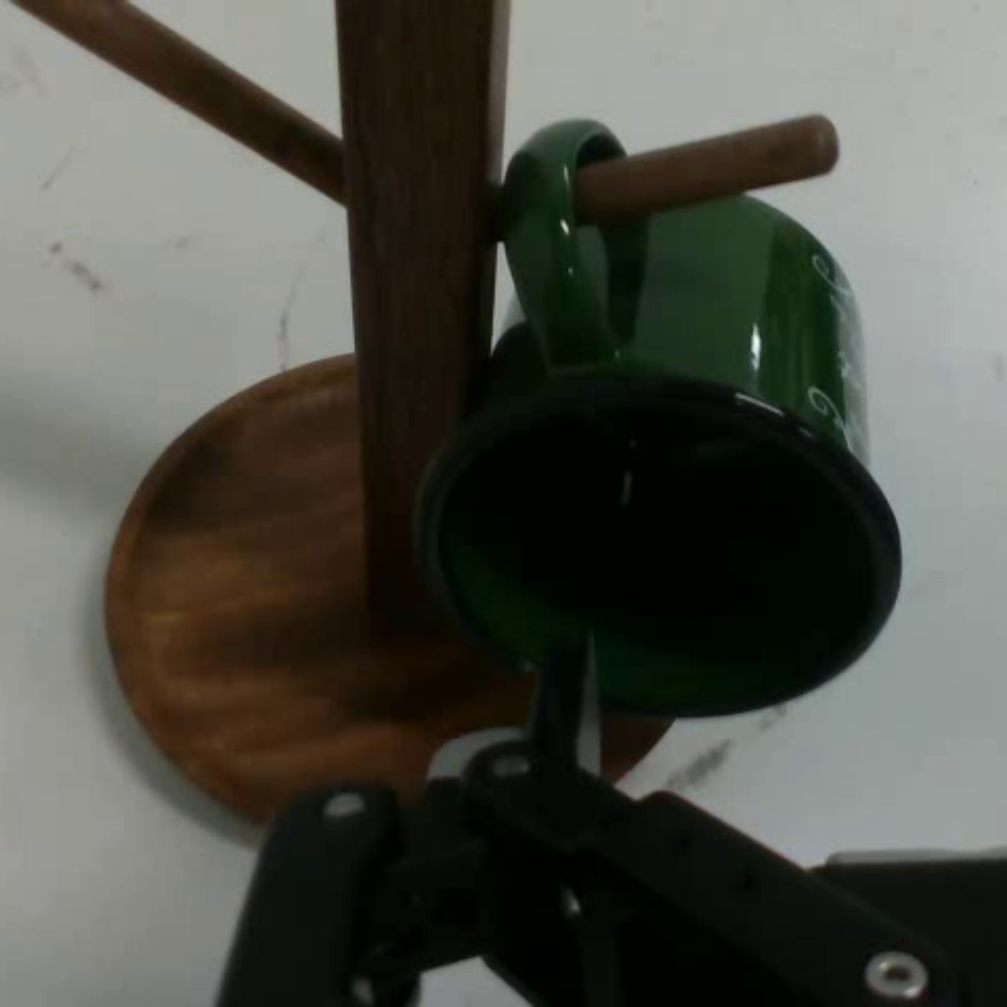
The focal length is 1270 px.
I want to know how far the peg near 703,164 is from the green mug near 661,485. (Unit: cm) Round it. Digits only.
10
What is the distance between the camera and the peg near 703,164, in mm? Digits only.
201
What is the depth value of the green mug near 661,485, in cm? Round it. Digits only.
29
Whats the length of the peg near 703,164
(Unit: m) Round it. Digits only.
0.04
